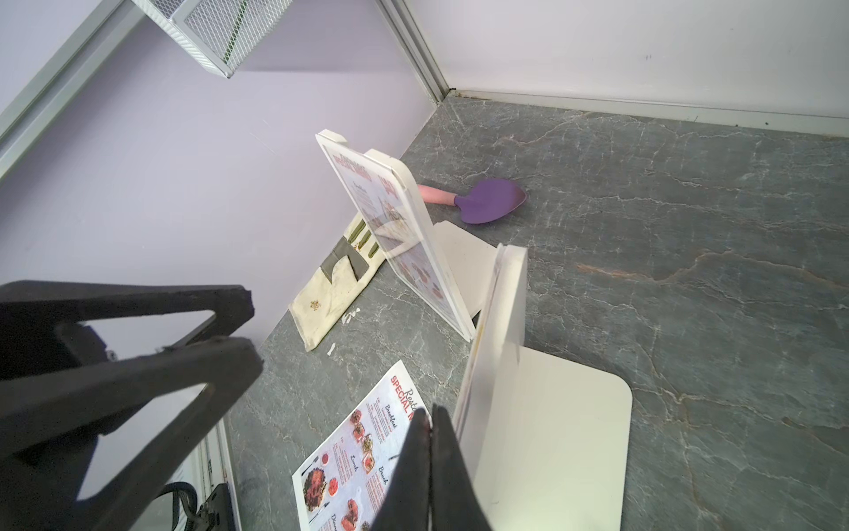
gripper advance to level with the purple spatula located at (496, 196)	0.339 metres
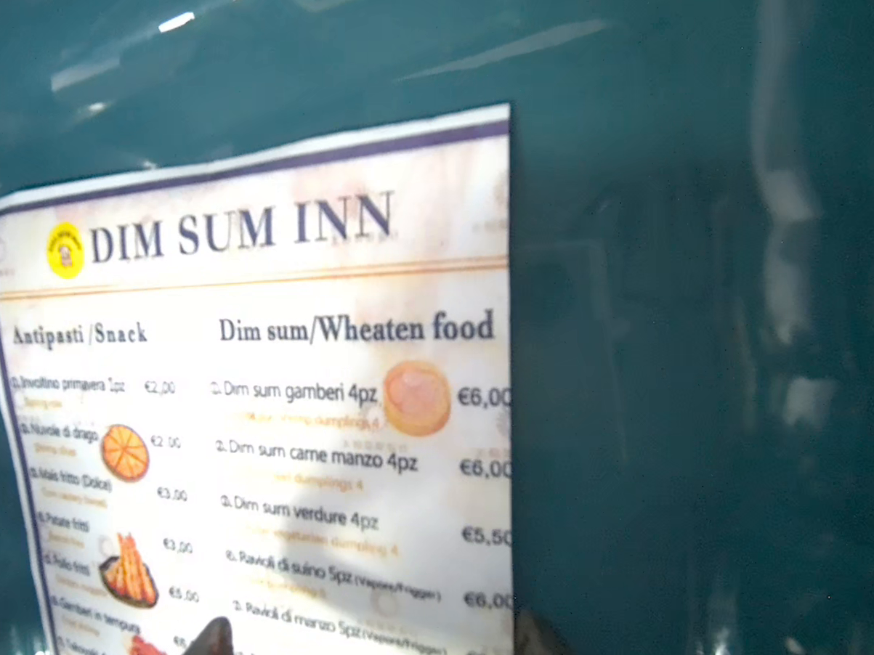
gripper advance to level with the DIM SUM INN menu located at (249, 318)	0.031 metres
